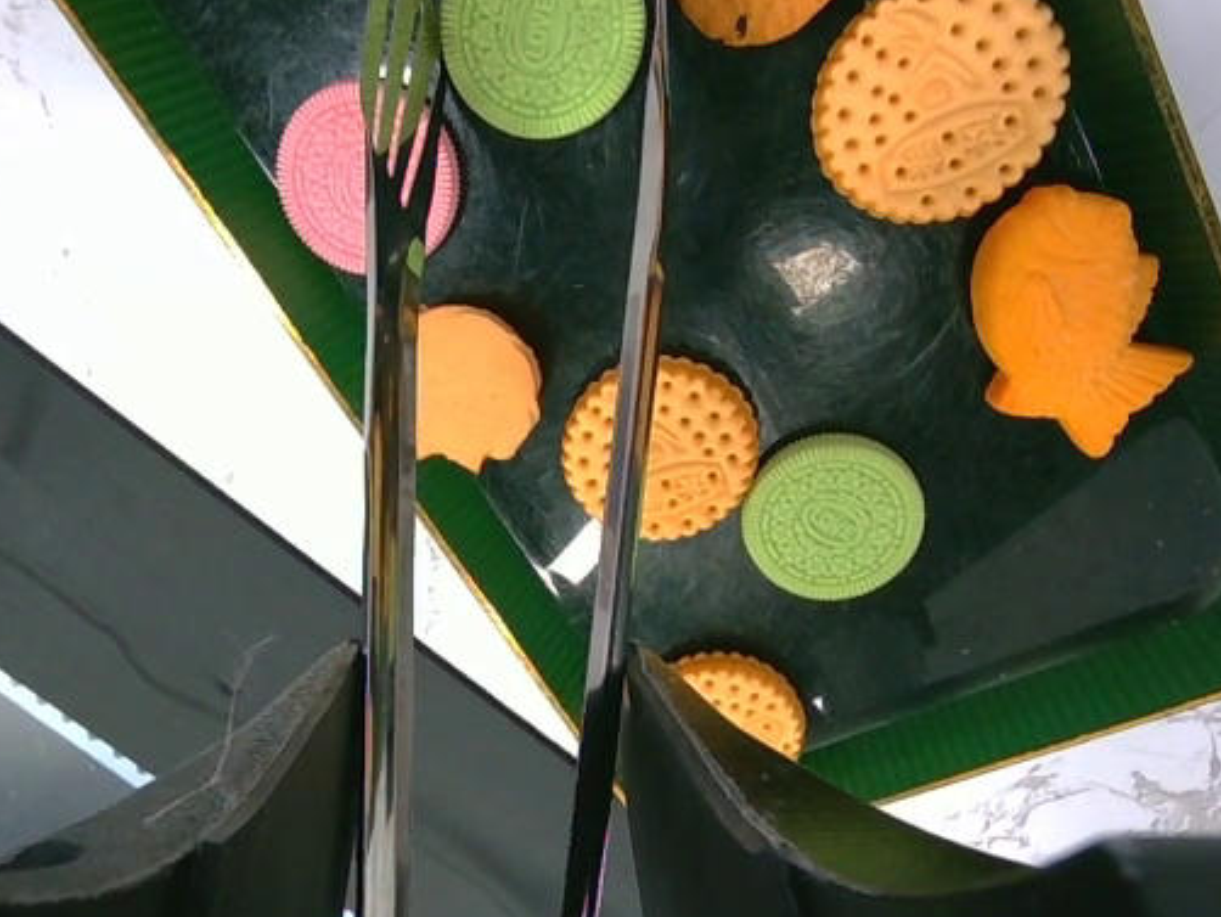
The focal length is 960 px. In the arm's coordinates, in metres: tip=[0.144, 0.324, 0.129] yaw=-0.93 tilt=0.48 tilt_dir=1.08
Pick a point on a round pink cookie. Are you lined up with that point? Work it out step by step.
Round pink cookie: at (319, 171)
Where the gripper would land: (579, 451)
Error right in the image ≈ -0.065 m
Error up in the image ≈ 0.066 m
Image right, in the arm's axes = (cos(yaw), sin(yaw)) = (cos(-0.93), sin(-0.93)) = (0.598, -0.802)
Image up, in the arm's axes = (-sin(yaw), cos(yaw)) = (0.802, 0.598)
Move = error right × image right + error up × image up = -0.065 × (0.598, -0.802) + 0.066 × (0.802, 0.598) = (0.014, 0.092) m
Goal = tip + move = (0.144, 0.324) + (0.014, 0.092) = (0.158, 0.416) m
Distance to move = √(0.014² + 0.092²) = 0.093 m
Lined up (within 0.02 m)? 0.093 ≥ 0.02, so no
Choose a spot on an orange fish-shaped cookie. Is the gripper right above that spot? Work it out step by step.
Orange fish-shaped cookie: at (1066, 280)
Where the gripper would land: (579, 451)
Error right in the image ≈ 0.100 m
Error up in the image ≈ 0.047 m
Image right, in the arm's axes = (cos(yaw), sin(yaw)) = (cos(-0.93), sin(-0.93)) = (0.598, -0.802)
Image up, in the arm's axes = (-sin(yaw), cos(yaw)) = (0.802, 0.598)
Move = error right × image right + error up × image up = 0.100 × (0.598, -0.802) + 0.047 × (0.802, 0.598) = (0.097, -0.052) m
Goal = tip + move = (0.144, 0.324) + (0.097, -0.052) = (0.241, 0.272) m
Distance to move = √(0.097² + (-0.052)²) = 0.110 m
Lined up (within 0.02 m)? 0.110 ≥ 0.02, so no
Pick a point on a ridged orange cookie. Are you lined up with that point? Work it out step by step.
Ridged orange cookie: at (940, 88)
Where the gripper would land: (579, 451)
Error right in the image ≈ 0.071 m
Error up in the image ≈ 0.083 m
Image right, in the arm's axes = (cos(yaw), sin(yaw)) = (cos(-0.93), sin(-0.93)) = (0.598, -0.802)
Image up, in the arm's axes = (-sin(yaw), cos(yaw)) = (0.802, 0.598)
Move = error right × image right + error up × image up = 0.071 × (0.598, -0.802) + 0.083 × (0.802, 0.598) = (0.109, -0.007) m
Goal = tip + move = (0.144, 0.324) + (0.109, -0.007) = (0.253, 0.317) m
Distance to move = √(0.109² + (-0.007)²) = 0.109 m
Lined up (within 0.02 m)? 0.109 ≥ 0.02, so no
